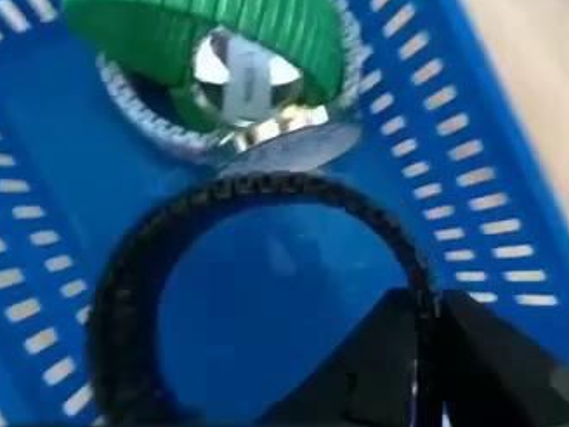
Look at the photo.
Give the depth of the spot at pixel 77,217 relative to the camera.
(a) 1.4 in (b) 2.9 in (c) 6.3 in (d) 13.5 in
(c)

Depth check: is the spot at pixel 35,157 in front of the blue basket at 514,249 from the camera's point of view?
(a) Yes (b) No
(b)

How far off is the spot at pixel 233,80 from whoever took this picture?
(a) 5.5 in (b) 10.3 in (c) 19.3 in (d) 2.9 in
(a)

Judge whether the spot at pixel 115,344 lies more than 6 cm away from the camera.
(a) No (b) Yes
(b)

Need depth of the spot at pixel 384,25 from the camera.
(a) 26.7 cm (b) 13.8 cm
(b)

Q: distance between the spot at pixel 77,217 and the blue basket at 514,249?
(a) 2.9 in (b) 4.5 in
(b)

